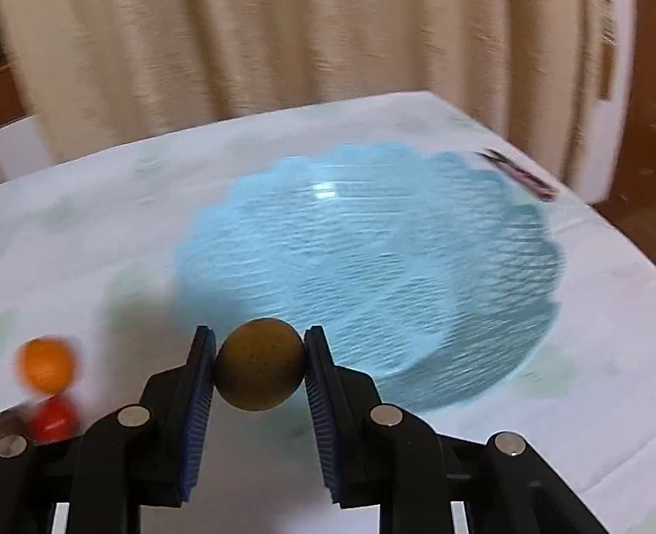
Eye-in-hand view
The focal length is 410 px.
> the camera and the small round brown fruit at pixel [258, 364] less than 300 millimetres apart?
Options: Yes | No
Yes
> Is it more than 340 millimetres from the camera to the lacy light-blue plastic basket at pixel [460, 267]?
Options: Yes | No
No
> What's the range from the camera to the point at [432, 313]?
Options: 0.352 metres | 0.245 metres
0.245 metres
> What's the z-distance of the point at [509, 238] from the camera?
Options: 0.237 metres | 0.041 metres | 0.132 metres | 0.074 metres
0.237 metres
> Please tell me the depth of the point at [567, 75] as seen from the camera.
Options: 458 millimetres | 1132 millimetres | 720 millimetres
720 millimetres
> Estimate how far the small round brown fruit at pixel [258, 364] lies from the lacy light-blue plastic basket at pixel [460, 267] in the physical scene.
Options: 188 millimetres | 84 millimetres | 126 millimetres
188 millimetres
